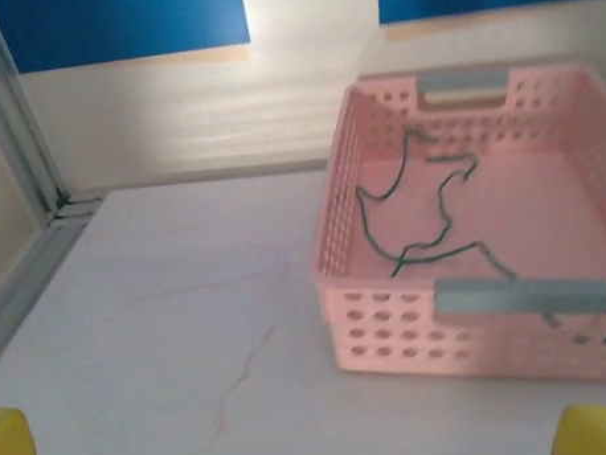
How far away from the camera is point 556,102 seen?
0.470 metres

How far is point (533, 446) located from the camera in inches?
10.60

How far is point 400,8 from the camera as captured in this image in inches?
18.92

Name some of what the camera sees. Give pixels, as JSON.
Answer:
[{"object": "dark cable", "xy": [446, 225]}]

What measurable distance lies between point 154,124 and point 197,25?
119 mm

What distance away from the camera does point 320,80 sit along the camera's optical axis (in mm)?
523

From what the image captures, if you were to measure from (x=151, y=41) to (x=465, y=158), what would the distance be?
1.068ft

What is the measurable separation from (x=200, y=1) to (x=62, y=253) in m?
0.275

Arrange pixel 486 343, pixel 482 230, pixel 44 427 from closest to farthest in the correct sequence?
pixel 486 343 → pixel 44 427 → pixel 482 230

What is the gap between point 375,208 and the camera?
46.0 cm

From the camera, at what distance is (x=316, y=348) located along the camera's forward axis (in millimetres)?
343

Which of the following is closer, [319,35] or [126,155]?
[319,35]

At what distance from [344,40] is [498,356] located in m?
0.333

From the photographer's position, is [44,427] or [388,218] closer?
[44,427]

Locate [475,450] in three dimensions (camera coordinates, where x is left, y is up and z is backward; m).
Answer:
(-0.090, -0.117, -0.272)

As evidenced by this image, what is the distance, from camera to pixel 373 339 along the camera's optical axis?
11.63 inches

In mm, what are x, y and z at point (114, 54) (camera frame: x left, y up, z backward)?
(190, 173, -518)

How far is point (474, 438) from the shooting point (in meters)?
0.277
